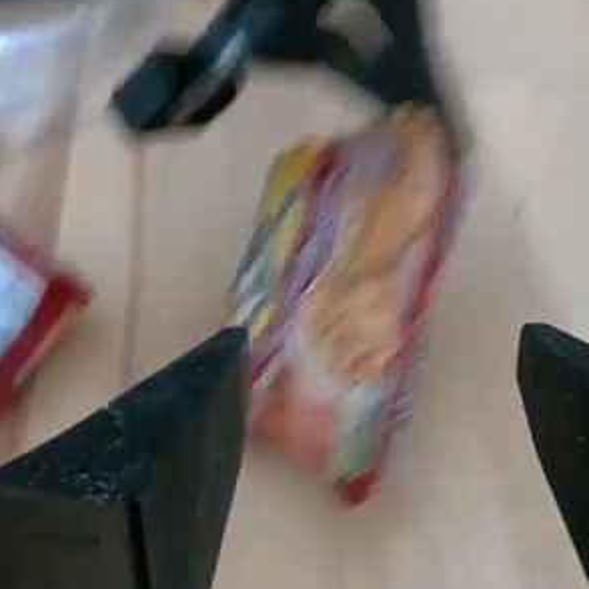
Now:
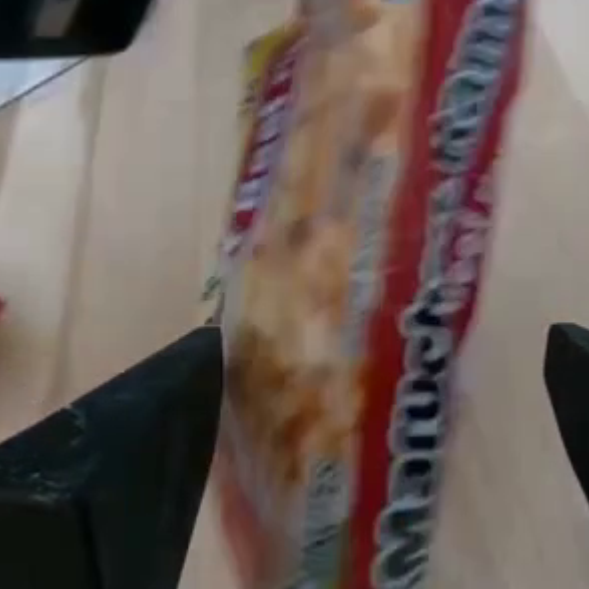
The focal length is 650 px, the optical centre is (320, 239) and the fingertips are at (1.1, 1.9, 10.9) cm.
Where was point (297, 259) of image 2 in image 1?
[350, 294]
